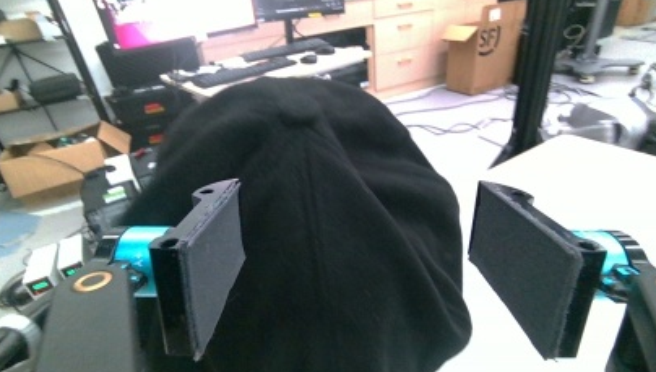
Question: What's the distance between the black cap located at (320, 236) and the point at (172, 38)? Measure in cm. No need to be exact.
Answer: ~153 centimeters.

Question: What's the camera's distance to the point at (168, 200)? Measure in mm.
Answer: ~161 millimeters.

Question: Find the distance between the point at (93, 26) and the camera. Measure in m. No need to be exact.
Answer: ~2.30 meters.

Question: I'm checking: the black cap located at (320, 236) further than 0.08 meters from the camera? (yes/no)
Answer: Yes.

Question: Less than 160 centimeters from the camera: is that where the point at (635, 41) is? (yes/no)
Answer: No.

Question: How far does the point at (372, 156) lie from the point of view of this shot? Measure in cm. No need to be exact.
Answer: ~20 centimeters.

